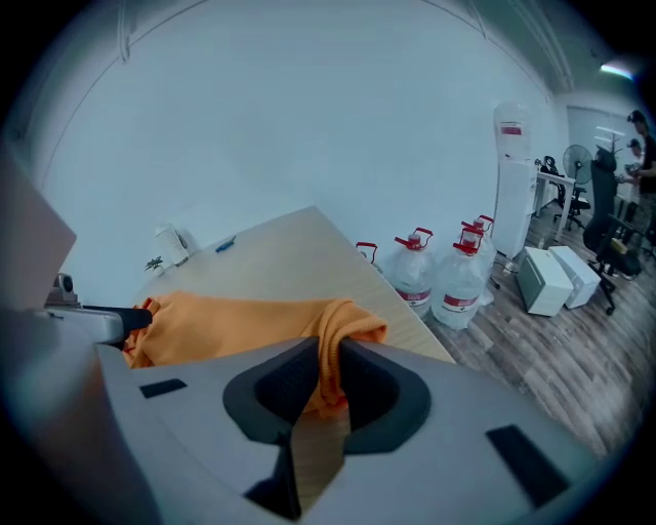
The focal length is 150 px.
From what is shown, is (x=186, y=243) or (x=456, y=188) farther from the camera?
(x=456, y=188)

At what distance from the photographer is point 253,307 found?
16.6 cm

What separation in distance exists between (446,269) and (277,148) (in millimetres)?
950

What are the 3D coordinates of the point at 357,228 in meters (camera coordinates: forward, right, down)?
(0.784, 0.145, -0.174)

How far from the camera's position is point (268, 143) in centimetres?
51.9

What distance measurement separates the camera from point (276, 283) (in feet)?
0.753

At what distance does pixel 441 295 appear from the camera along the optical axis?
716 mm

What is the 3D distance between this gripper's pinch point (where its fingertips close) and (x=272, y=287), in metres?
0.140

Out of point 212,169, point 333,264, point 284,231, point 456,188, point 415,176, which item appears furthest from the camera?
point 456,188

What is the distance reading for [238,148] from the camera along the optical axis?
497mm

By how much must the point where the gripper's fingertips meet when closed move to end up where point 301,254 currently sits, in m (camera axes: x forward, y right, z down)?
(0.183, -0.045, -0.066)

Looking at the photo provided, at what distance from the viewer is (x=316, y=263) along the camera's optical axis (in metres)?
0.252

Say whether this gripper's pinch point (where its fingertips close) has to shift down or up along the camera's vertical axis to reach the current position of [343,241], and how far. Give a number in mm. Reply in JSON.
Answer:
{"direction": "up", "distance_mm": 92}

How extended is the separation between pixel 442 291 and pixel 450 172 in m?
0.734

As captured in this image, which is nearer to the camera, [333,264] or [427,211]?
[333,264]

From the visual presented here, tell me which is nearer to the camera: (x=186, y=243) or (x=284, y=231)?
(x=284, y=231)

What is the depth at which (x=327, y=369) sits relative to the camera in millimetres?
97

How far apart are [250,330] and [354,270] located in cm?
14.7

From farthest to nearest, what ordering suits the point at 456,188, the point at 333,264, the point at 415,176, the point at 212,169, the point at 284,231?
the point at 456,188, the point at 415,176, the point at 212,169, the point at 284,231, the point at 333,264

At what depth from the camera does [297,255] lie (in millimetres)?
292

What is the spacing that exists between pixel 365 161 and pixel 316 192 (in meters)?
0.275

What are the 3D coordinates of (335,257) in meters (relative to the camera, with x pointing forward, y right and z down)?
(0.251, 0.011, -0.007)

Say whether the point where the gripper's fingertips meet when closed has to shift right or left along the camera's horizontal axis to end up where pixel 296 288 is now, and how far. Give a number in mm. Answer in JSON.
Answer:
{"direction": "left", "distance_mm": 37}

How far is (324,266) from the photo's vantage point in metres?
0.237

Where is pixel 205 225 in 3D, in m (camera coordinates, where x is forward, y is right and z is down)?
(0.602, -0.575, -0.172)

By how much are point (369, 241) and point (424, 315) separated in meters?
0.557

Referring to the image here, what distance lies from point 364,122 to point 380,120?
8.9 cm
